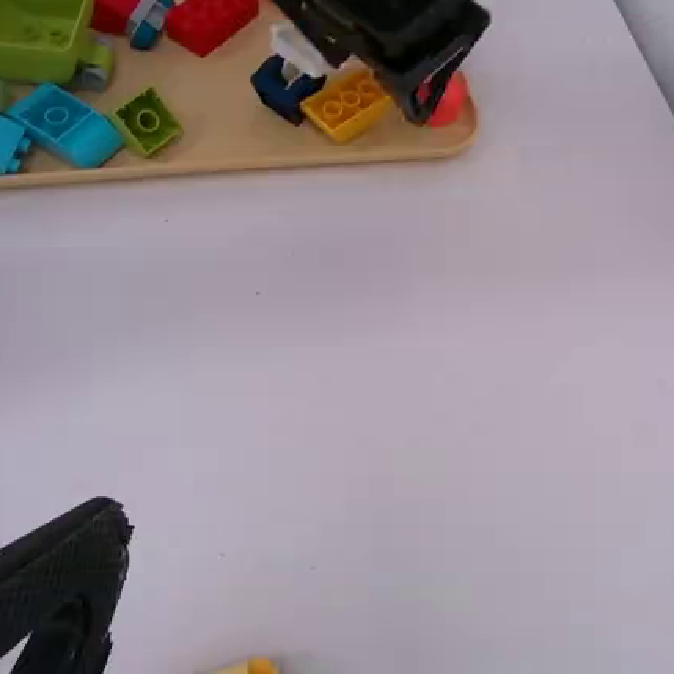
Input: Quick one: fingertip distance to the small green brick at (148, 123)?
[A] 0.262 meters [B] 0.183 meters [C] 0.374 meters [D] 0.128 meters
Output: C
